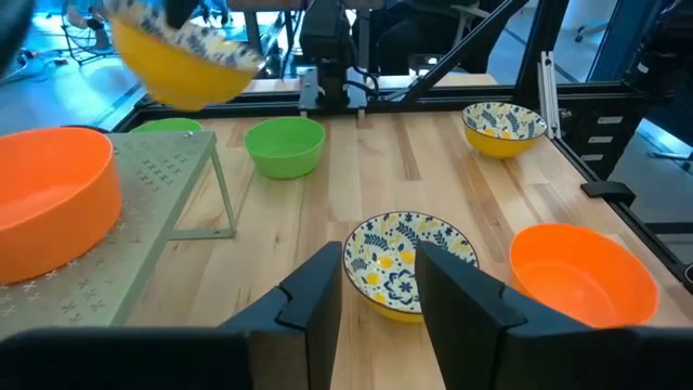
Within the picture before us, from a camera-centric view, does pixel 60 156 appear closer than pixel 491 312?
No

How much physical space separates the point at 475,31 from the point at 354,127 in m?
0.255

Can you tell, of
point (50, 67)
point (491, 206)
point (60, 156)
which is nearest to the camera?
point (60, 156)

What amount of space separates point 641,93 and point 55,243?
2.896 feet

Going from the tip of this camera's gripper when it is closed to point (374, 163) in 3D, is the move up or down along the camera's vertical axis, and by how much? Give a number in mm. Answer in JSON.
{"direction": "up", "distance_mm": 73}

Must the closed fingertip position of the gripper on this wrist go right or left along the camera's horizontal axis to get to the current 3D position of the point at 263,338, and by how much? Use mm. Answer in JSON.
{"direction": "left", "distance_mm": 20}

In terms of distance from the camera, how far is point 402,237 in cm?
36.9

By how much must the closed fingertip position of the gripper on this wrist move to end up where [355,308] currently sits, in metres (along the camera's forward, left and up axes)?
(0.231, 0.004, -0.087)

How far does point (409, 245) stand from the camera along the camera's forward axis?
0.371 metres

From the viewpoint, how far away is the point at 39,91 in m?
2.967

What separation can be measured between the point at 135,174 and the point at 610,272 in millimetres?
444

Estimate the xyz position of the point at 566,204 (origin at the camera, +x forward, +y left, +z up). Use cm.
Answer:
(45.2, -28.3, -0.7)

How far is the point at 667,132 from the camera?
2.225m

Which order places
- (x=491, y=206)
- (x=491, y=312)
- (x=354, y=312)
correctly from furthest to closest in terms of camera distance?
(x=491, y=206)
(x=354, y=312)
(x=491, y=312)

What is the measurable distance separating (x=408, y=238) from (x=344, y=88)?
37.1cm

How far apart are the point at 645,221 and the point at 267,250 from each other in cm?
195.1

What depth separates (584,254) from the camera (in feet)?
1.171

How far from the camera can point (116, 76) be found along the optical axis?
322.8 cm

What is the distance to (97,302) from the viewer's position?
7.54 inches

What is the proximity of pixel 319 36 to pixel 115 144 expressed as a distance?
35.4cm

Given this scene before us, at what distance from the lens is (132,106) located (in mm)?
670

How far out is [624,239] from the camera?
0.401 metres

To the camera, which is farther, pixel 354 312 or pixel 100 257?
pixel 354 312

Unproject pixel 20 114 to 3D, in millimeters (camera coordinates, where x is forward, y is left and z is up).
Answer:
(2643, 2504, 642)

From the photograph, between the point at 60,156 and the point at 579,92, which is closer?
the point at 60,156

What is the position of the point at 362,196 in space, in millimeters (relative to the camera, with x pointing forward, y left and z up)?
(474, -18, 3)

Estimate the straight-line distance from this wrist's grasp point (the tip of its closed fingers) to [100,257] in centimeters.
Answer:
19.8
